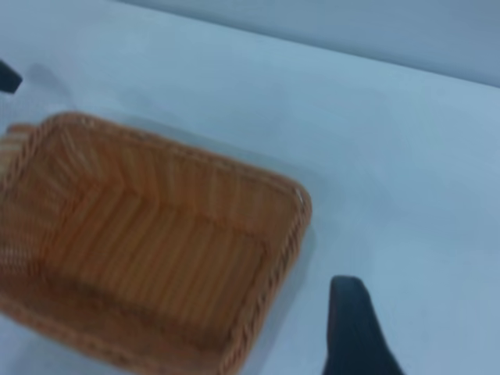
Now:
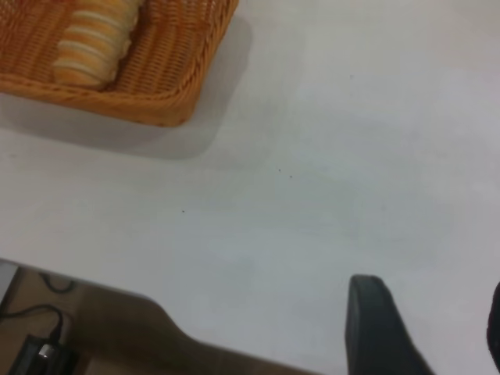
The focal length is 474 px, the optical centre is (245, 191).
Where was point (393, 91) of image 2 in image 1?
[473, 343]
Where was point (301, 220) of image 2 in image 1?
out of view
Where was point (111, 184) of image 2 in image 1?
out of view
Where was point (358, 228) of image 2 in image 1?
out of view
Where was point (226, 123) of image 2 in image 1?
[275, 357]
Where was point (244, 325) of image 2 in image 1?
out of view
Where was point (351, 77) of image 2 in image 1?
[425, 316]
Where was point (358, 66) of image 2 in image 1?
[434, 302]
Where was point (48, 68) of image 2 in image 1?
[96, 263]
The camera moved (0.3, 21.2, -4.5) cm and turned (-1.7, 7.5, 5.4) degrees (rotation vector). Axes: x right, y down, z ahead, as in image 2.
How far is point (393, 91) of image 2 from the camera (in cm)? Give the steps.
In image 1: (473, 343)
Lens distortion: small
Corrected for the turn = (473, 343) rotated by (1.7, -7.5, -5.4) degrees = (411, 302)
Shift in y = 302 − 91 = 211 px
Pixels from centre = 302 − 191 = 111 px
Depth = (focal length × move down − pixels from centre × move ahead) ÷ shift = (474 × 21.2 − 111 × (-4.5)) ÷ 211 = (10048.8 − (-499.5)) ÷ 211 = 10548.3 ÷ 211 = 50.0 cm
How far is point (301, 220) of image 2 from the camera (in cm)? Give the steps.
In image 1: out of view, so can't triangulate
Estimated depth ≈ 44.3 cm
